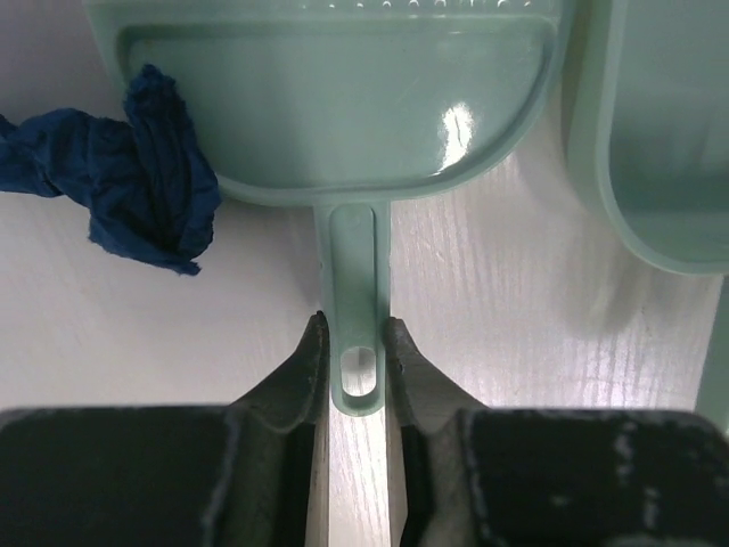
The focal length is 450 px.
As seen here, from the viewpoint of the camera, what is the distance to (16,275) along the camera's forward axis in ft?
0.458

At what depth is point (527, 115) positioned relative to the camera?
0.428 ft

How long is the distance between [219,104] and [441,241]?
0.080 m

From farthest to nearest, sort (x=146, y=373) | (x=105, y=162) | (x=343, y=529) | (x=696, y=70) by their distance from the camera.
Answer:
(x=343, y=529)
(x=146, y=373)
(x=696, y=70)
(x=105, y=162)

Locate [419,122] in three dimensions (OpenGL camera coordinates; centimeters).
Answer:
(1.5, 4.5, -12.9)

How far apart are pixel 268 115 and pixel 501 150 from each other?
0.069 metres

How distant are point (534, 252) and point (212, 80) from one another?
4.56 inches

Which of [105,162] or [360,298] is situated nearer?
[105,162]

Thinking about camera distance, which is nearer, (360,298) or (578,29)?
(578,29)

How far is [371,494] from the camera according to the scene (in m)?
0.203

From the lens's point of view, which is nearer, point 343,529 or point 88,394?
point 88,394

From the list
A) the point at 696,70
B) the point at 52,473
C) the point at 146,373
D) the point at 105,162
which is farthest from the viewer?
the point at 146,373

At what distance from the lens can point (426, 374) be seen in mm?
102

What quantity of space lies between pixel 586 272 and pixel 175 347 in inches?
5.92

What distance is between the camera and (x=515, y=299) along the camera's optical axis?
16.4 centimetres

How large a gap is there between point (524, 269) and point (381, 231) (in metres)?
0.055

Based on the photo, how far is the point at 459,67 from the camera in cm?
12.3

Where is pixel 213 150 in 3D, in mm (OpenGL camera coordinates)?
(-44, 36, -126)

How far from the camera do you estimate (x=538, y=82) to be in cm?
12.7

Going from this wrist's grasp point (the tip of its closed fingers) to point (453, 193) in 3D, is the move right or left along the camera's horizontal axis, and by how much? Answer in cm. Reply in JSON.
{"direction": "right", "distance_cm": 2.9}

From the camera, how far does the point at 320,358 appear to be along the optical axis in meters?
0.112

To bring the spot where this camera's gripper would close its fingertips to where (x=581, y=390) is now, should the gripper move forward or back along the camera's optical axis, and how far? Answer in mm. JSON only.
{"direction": "forward", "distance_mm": 39}

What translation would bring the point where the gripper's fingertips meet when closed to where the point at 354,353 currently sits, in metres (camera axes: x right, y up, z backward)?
(-0.003, -0.011, -0.015)

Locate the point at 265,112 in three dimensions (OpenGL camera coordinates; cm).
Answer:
(-2.8, 4.6, -12.3)

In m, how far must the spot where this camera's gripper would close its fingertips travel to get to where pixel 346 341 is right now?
0.014

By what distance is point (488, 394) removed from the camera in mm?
183

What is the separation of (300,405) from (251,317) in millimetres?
78
